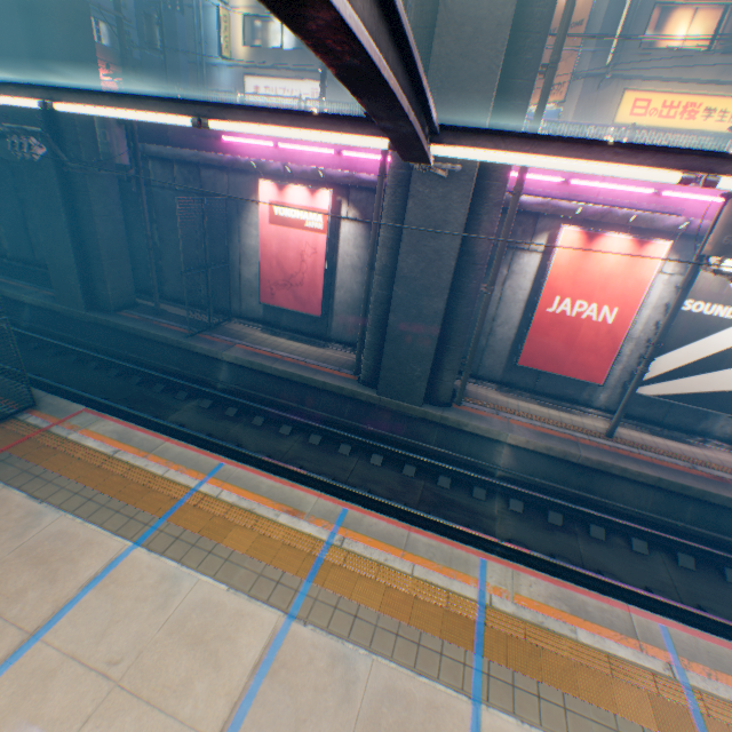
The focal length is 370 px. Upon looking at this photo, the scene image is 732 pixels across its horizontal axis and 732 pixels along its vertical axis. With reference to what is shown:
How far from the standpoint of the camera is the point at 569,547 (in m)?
9.01

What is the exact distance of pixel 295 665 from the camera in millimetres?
5102

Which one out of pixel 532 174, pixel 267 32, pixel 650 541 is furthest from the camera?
pixel 267 32

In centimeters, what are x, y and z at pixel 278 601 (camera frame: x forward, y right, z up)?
(586, -140, -376)

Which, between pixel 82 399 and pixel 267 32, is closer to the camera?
pixel 82 399

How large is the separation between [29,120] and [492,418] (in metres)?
18.0

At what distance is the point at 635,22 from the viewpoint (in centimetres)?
1612

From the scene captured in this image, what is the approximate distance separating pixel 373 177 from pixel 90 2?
9.04m

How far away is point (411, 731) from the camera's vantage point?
15.2ft

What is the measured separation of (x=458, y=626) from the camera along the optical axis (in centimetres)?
585

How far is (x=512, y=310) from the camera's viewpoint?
12.1 metres

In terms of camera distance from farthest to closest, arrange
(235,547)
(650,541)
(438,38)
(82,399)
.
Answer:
1. (82,399)
2. (650,541)
3. (438,38)
4. (235,547)

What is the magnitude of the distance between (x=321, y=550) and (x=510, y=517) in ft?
18.0

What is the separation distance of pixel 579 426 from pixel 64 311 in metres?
20.1

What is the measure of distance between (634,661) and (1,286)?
24.2 meters

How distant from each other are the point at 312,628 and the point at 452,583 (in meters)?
2.51

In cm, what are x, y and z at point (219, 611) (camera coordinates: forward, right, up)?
(559, -224, -374)

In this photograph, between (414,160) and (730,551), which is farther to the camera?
(730,551)

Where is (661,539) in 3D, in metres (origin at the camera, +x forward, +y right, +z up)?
(9.35, 7.55, -4.43)

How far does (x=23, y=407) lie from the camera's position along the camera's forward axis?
29.3 feet

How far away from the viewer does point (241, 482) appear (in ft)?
26.1

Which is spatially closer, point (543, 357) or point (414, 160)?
point (414, 160)

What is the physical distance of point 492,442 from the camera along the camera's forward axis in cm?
1123
